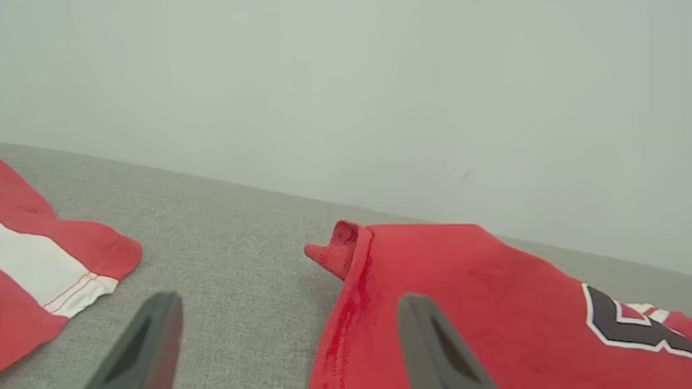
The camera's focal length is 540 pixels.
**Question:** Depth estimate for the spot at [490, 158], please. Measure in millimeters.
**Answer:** 704 mm

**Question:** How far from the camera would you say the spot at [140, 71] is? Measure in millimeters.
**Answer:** 621 mm

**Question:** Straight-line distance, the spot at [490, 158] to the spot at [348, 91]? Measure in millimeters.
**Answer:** 195 mm

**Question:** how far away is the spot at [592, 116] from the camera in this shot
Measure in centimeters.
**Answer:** 70.0 cm

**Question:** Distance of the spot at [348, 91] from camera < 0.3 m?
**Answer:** no

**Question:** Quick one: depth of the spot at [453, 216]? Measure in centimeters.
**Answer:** 72.4 cm

